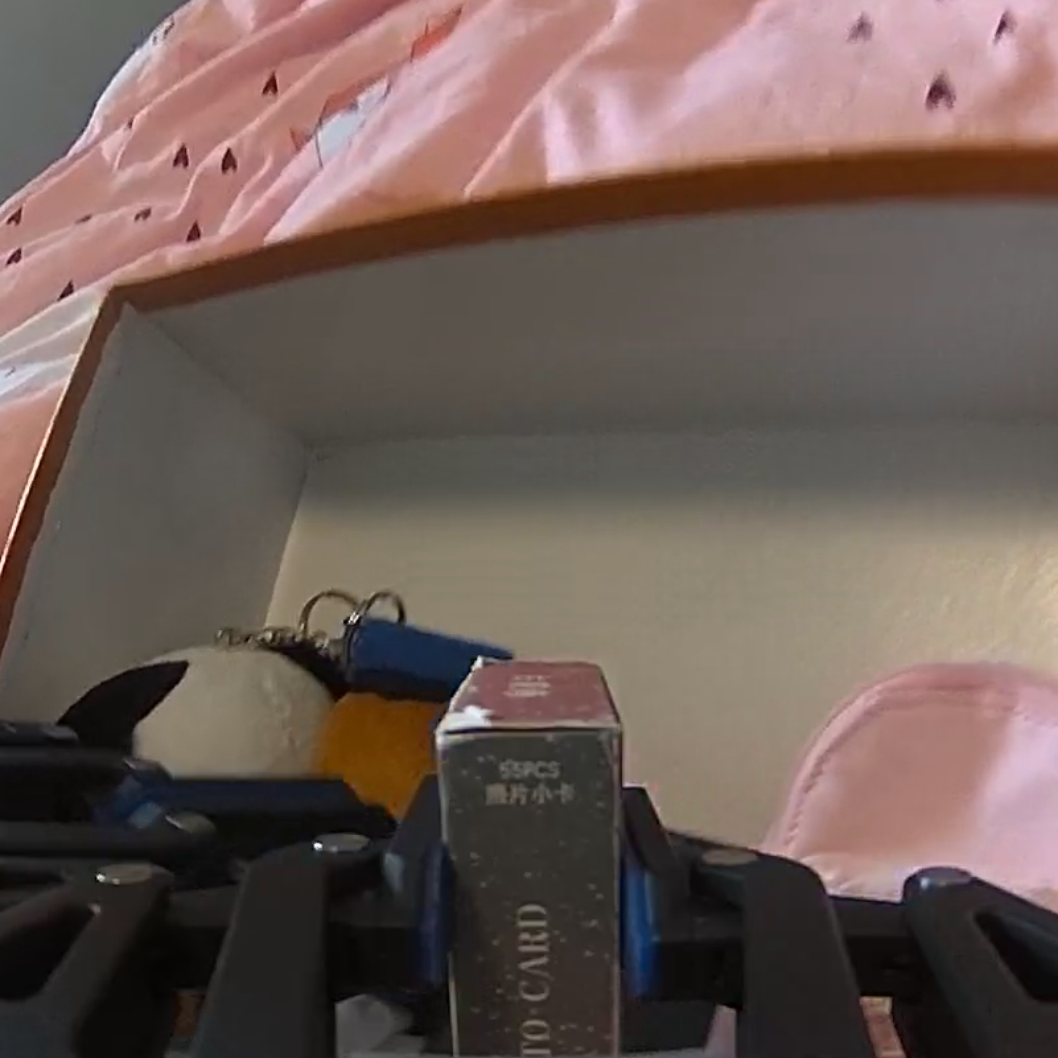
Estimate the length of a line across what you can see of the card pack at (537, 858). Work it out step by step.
Physical size ≈ 1.9 cm
Opposite edges: (446, 861), (624, 856)
Size in pixels = √((624 − 446)² + (861 − 856)²) = 178 px
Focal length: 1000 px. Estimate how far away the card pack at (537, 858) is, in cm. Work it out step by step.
Distance = focal length × physical size / size in pixels = 1000 × 1.9 / 178 = 10.7 cm
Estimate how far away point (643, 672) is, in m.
0.279
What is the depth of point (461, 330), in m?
0.275
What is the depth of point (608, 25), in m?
0.375
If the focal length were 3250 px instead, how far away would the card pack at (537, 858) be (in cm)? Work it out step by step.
Distance = focal length × physical size / size in pixels = 3250 × 1.9 / 178 = 34.7 cm
